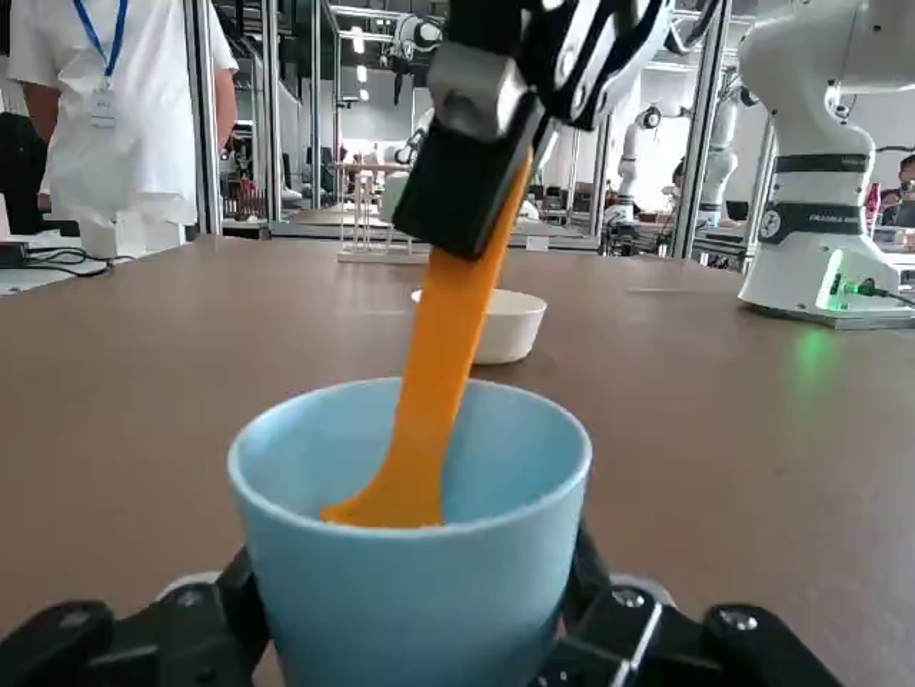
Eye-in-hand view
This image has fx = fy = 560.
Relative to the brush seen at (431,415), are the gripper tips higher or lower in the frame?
In the frame, the gripper tips appear lower than the brush seen at (431,415).

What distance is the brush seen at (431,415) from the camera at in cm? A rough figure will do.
I'd say 14 centimeters.

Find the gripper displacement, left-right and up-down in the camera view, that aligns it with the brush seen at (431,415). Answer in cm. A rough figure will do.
Translate 0 centimeters to the right and 4 centimeters up.

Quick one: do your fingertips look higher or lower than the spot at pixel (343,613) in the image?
In the image, the fingertips appear higher than the spot at pixel (343,613).

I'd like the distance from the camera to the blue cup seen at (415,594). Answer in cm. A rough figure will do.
I'd say 9 centimeters.

